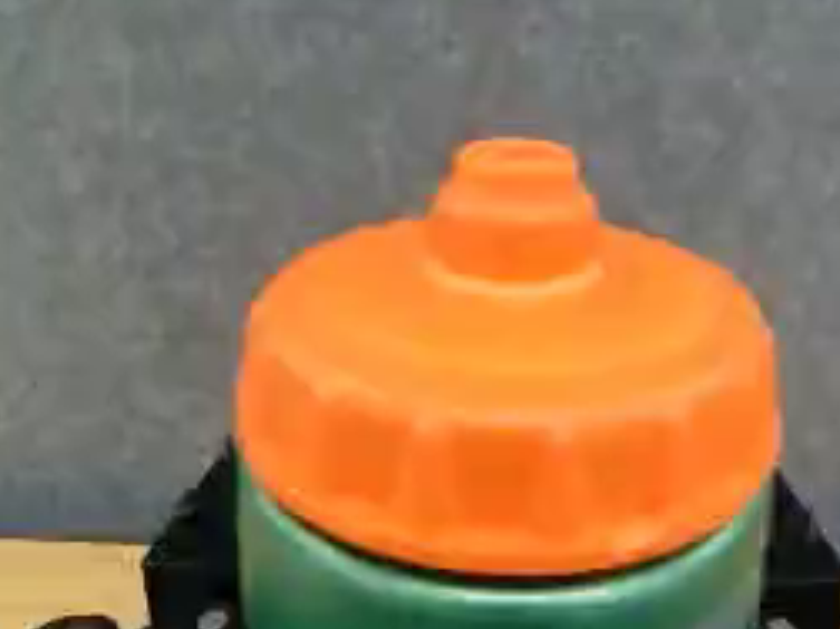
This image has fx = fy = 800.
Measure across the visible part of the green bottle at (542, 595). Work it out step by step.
Physical size ≈ 5.9 cm
Edges: (242, 595), (758, 595)
Size in pixels = 758 − 242 = 516 px
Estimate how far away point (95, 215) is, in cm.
29.8
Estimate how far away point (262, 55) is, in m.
0.27
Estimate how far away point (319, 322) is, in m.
0.09
